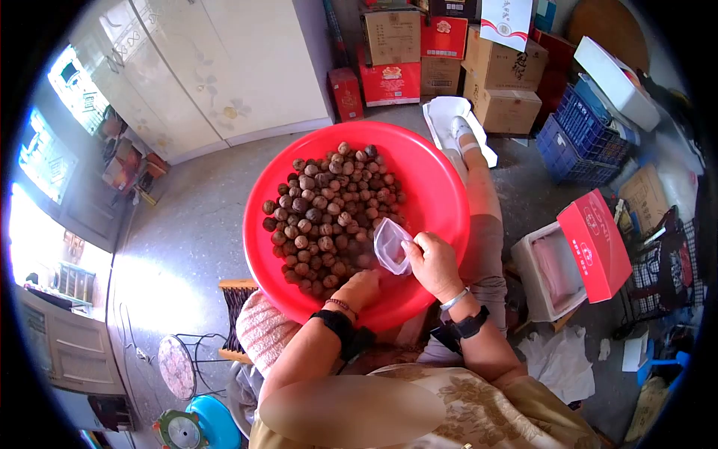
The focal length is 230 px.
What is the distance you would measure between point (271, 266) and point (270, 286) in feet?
0.205

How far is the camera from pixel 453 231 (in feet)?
1.509

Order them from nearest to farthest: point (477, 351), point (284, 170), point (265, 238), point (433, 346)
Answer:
point (477, 351)
point (433, 346)
point (265, 238)
point (284, 170)

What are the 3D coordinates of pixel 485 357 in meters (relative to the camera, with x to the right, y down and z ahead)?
(0.208, 0.222, 0.310)

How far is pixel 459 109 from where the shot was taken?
1.191 metres

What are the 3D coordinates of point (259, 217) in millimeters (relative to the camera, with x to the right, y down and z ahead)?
(-264, -27, 536)

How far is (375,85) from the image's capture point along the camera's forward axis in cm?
110.8

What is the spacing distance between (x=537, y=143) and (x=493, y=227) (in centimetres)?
107.0

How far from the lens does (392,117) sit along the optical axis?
1.308m

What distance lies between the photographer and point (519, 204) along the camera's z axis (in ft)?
3.206

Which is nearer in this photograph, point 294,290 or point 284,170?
point 294,290

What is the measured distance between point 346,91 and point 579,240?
48.90 inches

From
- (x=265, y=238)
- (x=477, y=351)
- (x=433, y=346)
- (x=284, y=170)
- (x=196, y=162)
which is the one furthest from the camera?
(x=196, y=162)

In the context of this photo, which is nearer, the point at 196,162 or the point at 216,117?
the point at 216,117

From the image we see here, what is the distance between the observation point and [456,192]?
19.00 inches

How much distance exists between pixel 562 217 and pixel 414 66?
3.541 feet

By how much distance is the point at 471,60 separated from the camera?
0.911 m

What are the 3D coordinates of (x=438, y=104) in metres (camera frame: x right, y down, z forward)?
(0.454, -0.759, 1.210)

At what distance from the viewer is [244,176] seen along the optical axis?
49.91 inches

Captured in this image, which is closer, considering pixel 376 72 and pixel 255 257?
pixel 255 257

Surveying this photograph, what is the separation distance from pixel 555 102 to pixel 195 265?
2316mm

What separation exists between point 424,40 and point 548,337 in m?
1.421

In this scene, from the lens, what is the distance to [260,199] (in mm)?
550
